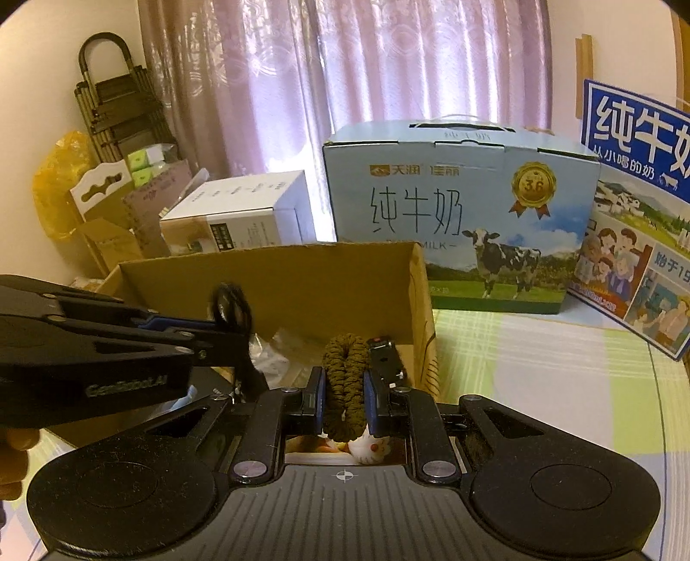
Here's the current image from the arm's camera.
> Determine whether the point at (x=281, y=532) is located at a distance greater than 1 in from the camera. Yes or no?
yes
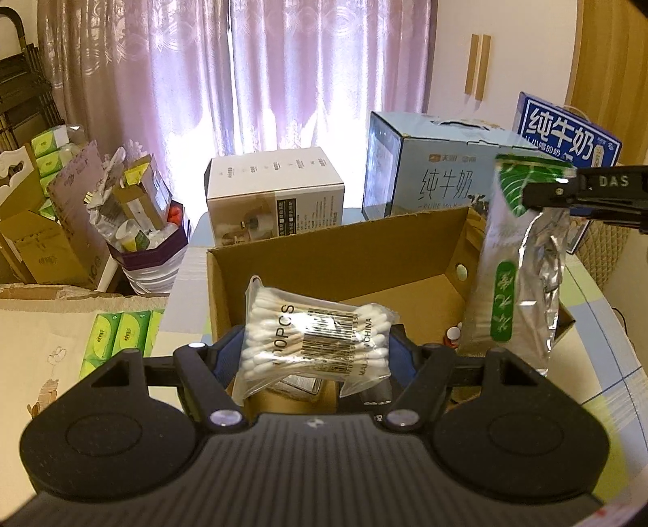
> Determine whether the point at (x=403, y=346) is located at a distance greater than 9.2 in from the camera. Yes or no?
no
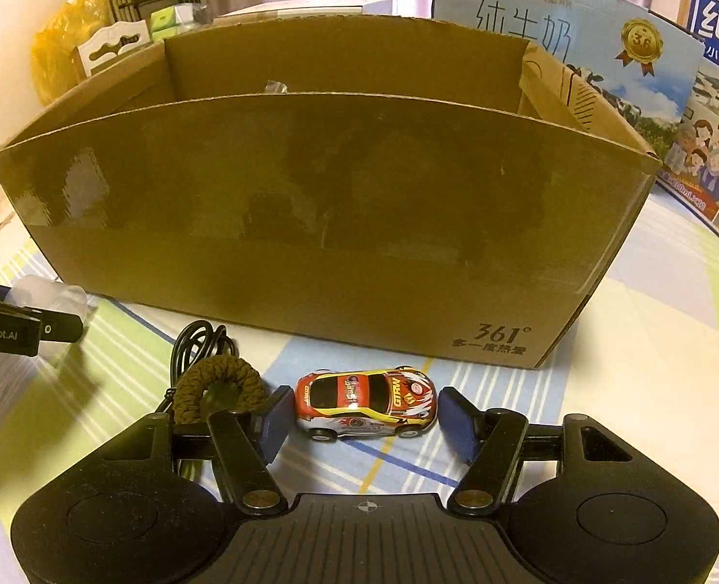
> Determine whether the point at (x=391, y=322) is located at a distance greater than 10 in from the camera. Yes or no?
no
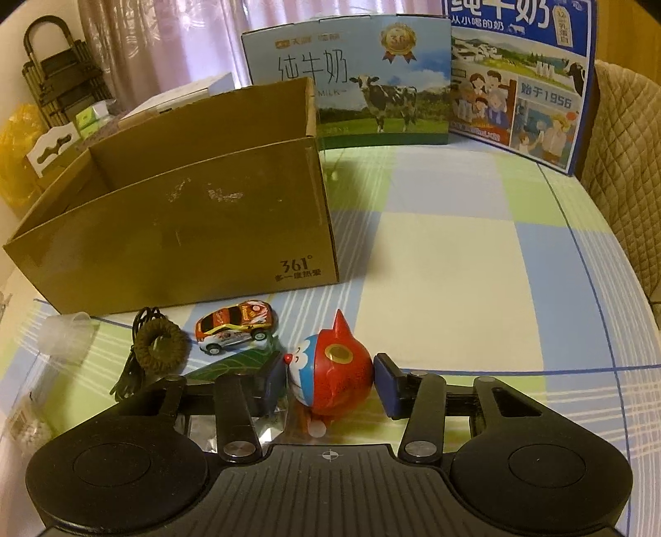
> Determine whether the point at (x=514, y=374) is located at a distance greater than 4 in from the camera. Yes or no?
yes
